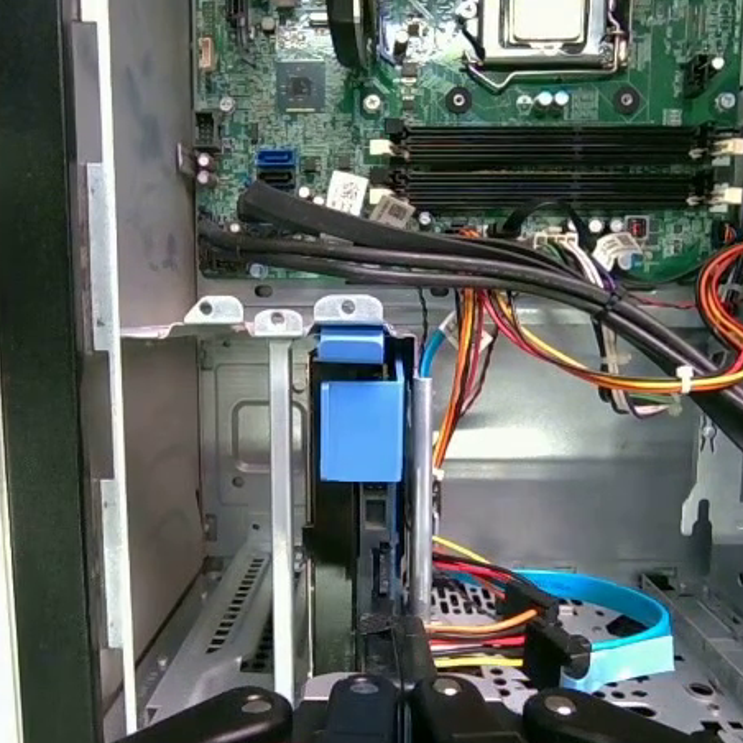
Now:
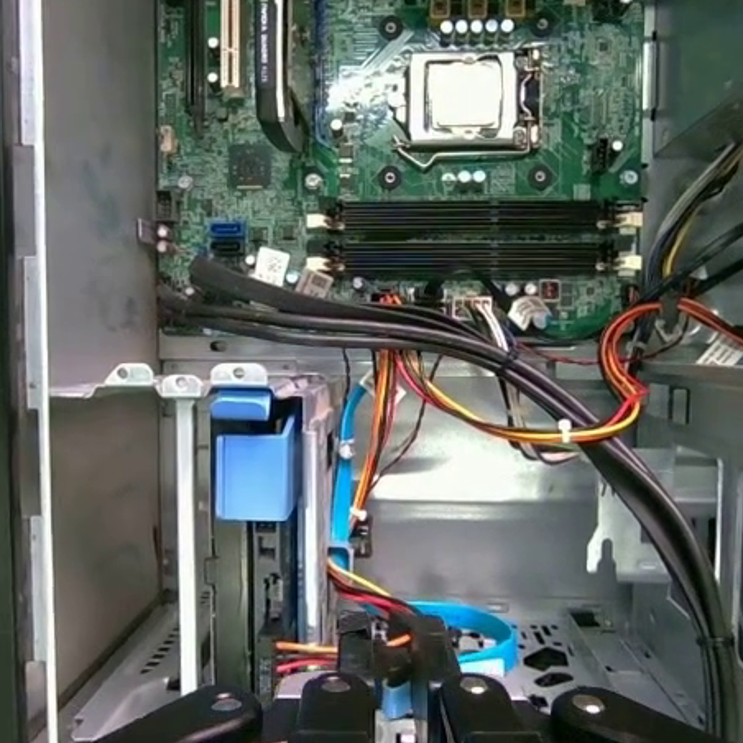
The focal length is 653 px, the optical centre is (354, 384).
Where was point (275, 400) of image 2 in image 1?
[389, 340]
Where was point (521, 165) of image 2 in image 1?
[606, 86]
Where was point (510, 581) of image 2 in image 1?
[579, 543]
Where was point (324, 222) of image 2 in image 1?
[389, 149]
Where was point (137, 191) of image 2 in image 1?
[175, 112]
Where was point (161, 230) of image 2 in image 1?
[203, 159]
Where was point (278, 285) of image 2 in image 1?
[355, 214]
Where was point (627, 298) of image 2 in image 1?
[720, 236]
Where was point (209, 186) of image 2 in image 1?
[254, 109]
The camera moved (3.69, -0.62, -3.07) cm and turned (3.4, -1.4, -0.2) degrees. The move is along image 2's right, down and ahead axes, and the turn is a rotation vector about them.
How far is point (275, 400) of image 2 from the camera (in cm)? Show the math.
Match in image 1: (389, 340)
Lens distortion: small
Corrected for the turn = (389, 340) rotated by (-3.4, 1.4, 0.2) degrees = (405, 379)
Shift in x = 405 - 275 = 130 px
Pixels from centre = 405 - 354 = 51 px
Depth = (focal length * move right - pixels from centre * move ahead) / shift = (653 * 3.69 - 51 * (-3.07)) / 130 = (2409.57 - (-156.57)) / 130 = 2566.14 / 130 = 19.7 cm
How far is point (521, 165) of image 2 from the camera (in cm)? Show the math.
Match in image 1: (606, 86)
Lens distortion: small
Corrected for the turn = (606, 86) rotated by (-3.4, 1.4, 0.2) degrees = (619, 130)
Shift in x = 619 - 521 = 98 px
Pixels from centre = 619 - 354 = 265 px
Depth = (focal length * move right - pixels from centre * move ahead) / shift = (653 * 3.69 - 265 * (-3.07)) / 98 = (2409.57 - (-813.55)) / 98 = 3223.12 / 98 = 32.9 cm
